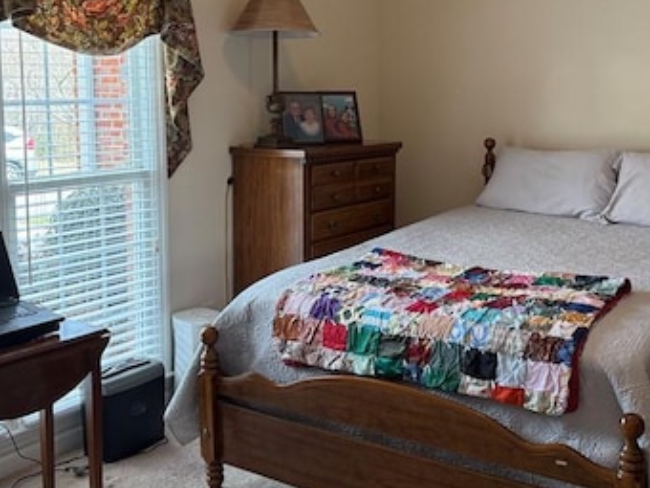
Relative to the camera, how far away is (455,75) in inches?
171

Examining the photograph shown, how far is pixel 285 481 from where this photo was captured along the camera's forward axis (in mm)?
2603

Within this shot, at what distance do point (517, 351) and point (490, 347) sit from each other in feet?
0.24

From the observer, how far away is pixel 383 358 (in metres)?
2.30

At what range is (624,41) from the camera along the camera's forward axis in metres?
3.79

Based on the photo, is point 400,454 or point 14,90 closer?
point 400,454

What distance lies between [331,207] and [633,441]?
199 centimetres

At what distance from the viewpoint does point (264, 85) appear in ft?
12.7

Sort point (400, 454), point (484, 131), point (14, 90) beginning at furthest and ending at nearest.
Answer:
point (484, 131)
point (14, 90)
point (400, 454)

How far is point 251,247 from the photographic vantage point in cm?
378

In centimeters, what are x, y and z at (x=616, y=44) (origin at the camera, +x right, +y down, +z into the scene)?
(141, -96, 381)

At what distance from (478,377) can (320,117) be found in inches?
80.2

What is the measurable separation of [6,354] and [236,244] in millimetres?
1523

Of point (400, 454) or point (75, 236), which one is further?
point (75, 236)

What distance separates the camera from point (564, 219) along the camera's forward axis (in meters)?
3.67

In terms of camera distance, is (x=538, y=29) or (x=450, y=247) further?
(x=538, y=29)

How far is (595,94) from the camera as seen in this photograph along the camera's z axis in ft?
12.9

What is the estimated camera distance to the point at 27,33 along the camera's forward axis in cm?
288

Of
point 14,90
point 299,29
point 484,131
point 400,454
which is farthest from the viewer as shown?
point 484,131

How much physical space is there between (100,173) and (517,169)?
1.92m

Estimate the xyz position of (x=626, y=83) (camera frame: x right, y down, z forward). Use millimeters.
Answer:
(1457, -774, 3819)

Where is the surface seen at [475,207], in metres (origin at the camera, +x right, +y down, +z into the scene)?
(0.74, -0.18, 4.02)

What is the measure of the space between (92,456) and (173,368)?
908 mm
